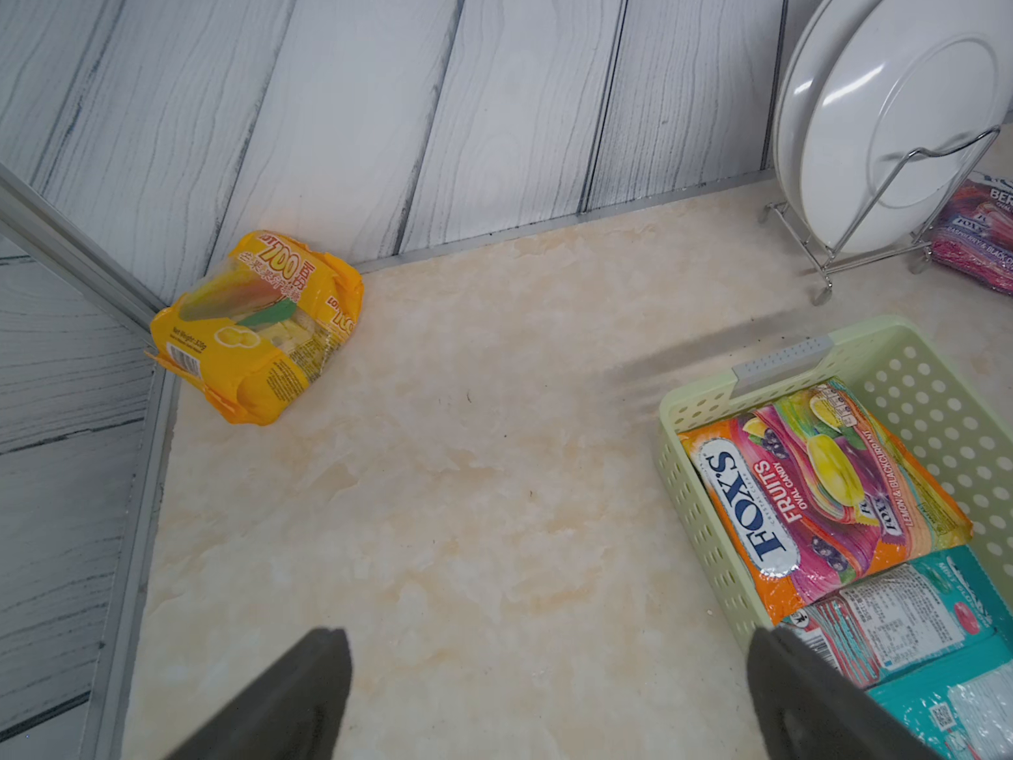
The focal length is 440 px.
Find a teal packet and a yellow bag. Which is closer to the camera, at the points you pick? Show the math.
Teal packet: pixel (908, 615), depth: about 28.3 cm
Yellow bag: pixel (249, 335), depth: about 38.9 cm
Depths: 28.3 < 38.9
Closer: teal packet
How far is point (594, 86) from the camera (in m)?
0.422
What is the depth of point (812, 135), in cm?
34.7
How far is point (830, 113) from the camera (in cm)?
33.8
